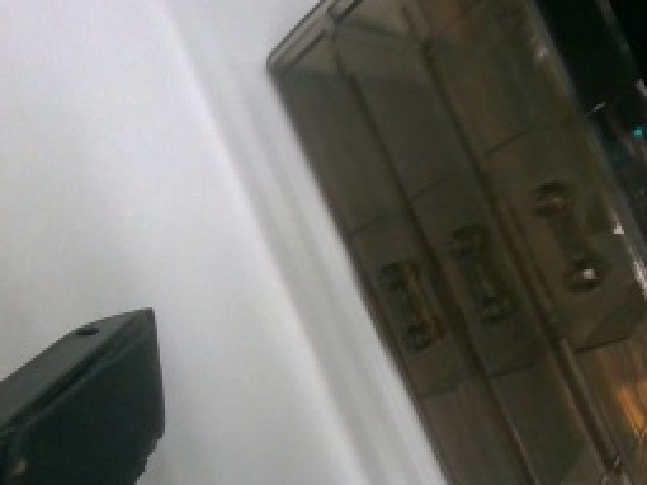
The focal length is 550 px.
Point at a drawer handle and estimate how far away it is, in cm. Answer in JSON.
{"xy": [468, 247], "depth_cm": 19.4}
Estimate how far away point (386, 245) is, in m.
0.215
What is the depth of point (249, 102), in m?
0.217
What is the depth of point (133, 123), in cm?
17.5
